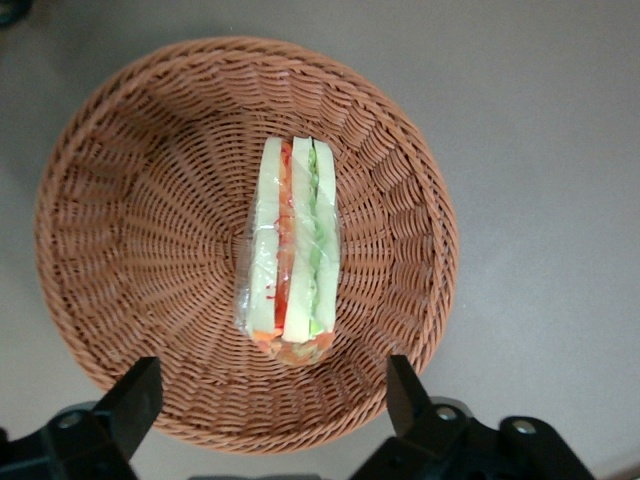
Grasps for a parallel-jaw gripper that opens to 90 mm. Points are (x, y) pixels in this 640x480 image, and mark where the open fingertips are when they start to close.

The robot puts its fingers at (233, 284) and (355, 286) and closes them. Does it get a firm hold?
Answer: Yes

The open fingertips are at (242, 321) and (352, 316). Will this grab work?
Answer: Yes

